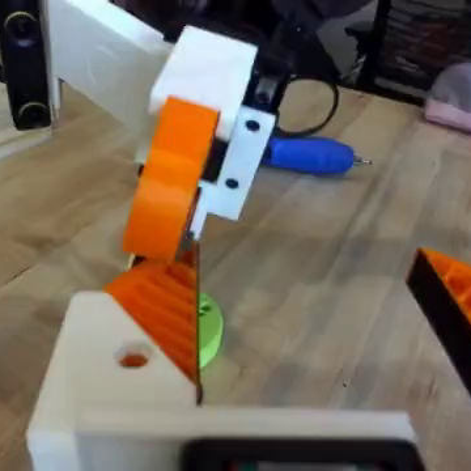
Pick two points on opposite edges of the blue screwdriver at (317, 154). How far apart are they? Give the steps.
True span ≈ 4.6 cm
Edges: (317, 138), (317, 174)
Apparent span = 174 − 138 = 36 px
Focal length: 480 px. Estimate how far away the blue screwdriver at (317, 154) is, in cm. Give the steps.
Depth = focal length × true span / apparent span = 480 × 4.6 / 36 = 61.3 cm
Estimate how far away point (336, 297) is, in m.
0.438
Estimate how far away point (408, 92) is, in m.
1.869
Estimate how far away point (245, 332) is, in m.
0.395
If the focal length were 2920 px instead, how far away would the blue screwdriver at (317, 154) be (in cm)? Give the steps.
Depth = focal length × true span / apparent span = 2920 × 4.6 / 36 = 373.1 cm
